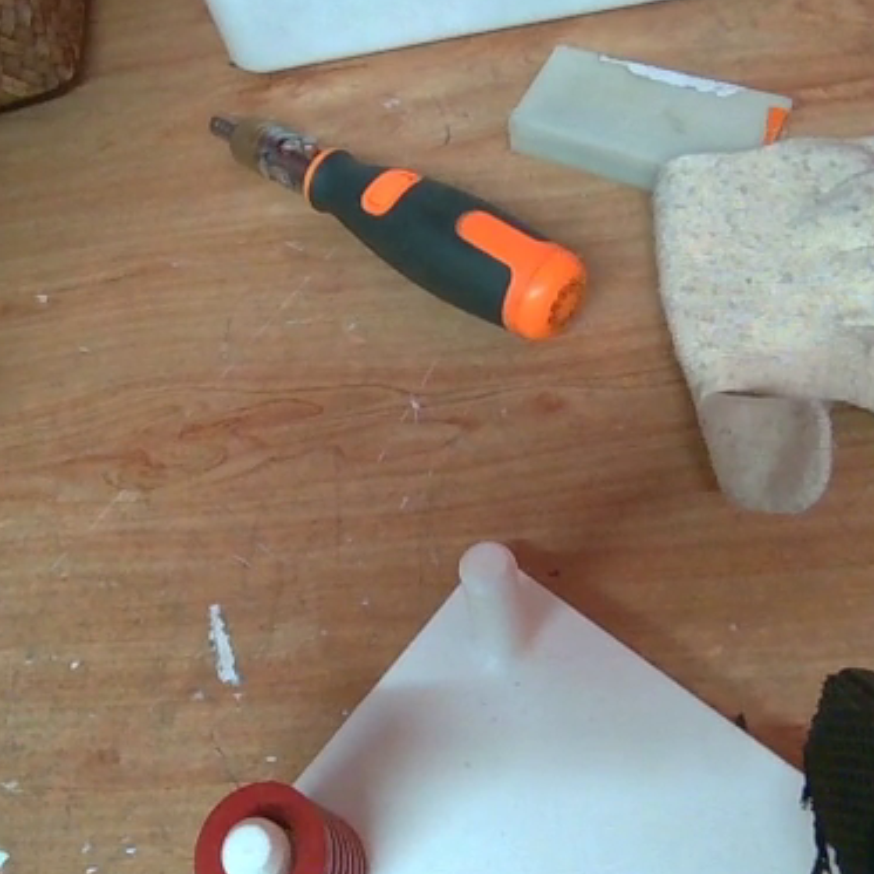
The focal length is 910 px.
**Tell me how far the end effector's fingertips are from the screwdriver.**
23.8 cm

**How far am I from the glove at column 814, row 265, measured at the fingertips?**
26.3 cm

